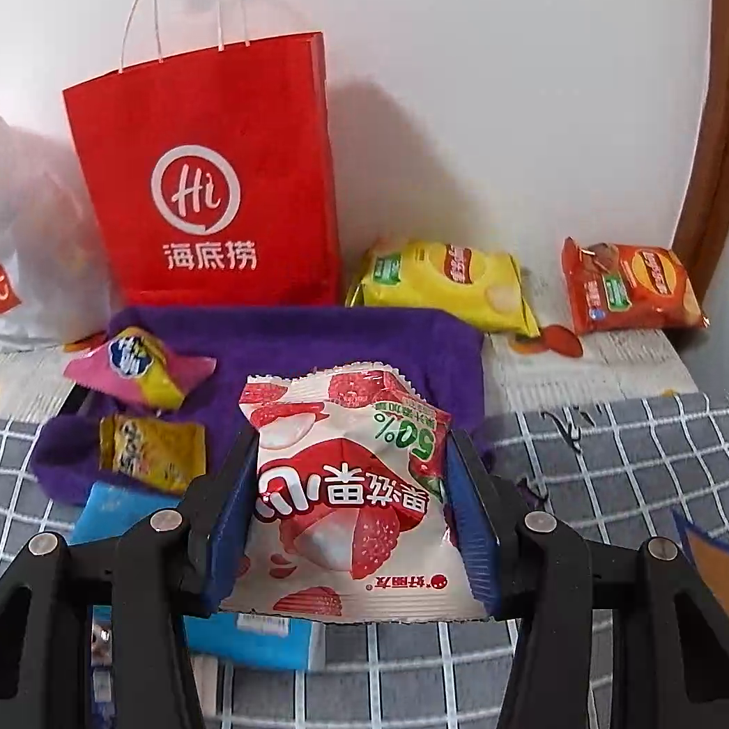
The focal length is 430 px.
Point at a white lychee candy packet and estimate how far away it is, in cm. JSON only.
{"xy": [350, 539], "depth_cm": 9.0}
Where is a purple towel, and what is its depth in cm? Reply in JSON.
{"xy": [435, 350], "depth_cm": 36.6}
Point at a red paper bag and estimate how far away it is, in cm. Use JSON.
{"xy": [203, 152], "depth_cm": 31.1}
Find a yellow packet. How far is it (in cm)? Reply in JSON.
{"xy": [470, 284], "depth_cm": 41.3}
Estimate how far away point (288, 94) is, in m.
0.275
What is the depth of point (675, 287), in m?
0.401
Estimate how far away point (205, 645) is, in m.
0.160
